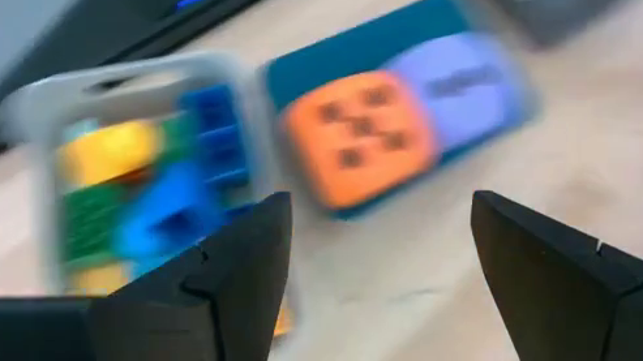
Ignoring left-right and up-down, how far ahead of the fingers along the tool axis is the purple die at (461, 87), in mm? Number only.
199
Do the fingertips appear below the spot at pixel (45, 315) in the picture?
no
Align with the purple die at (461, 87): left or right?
right
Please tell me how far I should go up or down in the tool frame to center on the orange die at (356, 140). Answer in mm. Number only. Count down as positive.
45
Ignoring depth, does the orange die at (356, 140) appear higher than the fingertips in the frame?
yes
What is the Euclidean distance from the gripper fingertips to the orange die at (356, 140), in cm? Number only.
16.7
